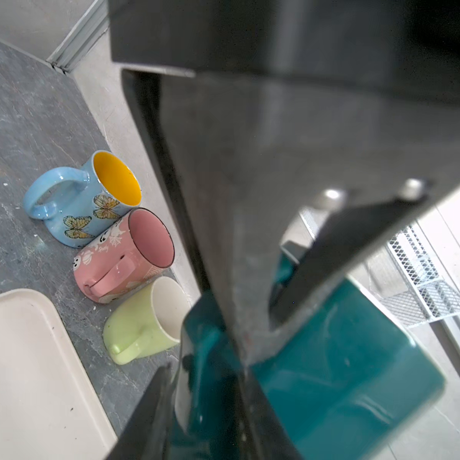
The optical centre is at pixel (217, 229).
Operator: What is the position of the mug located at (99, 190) relative to the gripper's fingertip point, as x, y, z in mm with camera axes x right, y down, z forward?
Robot: (-130, -95, 216)
